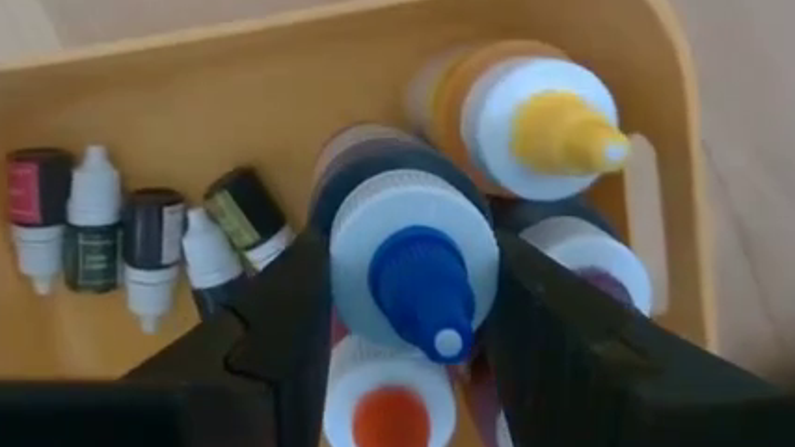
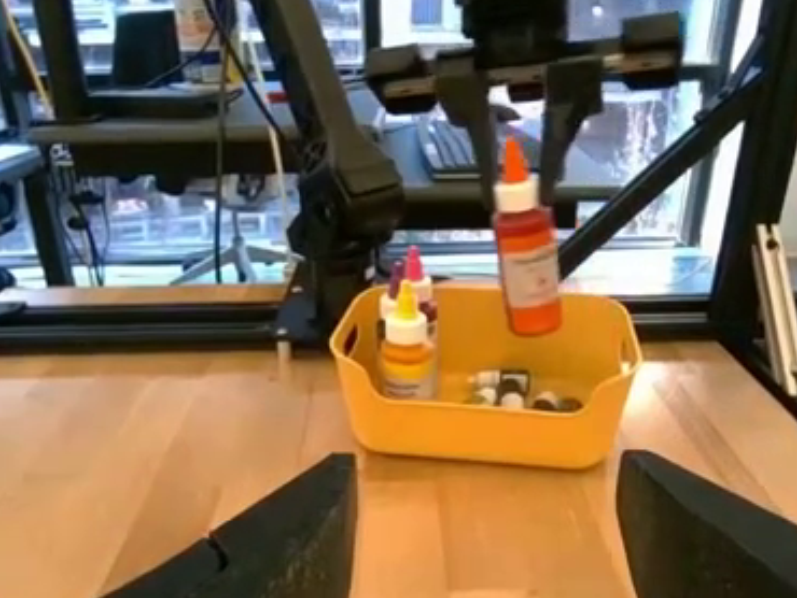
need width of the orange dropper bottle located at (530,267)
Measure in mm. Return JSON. {"result_mm": 35}
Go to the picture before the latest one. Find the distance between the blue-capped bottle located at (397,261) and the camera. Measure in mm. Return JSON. {"result_mm": 84}
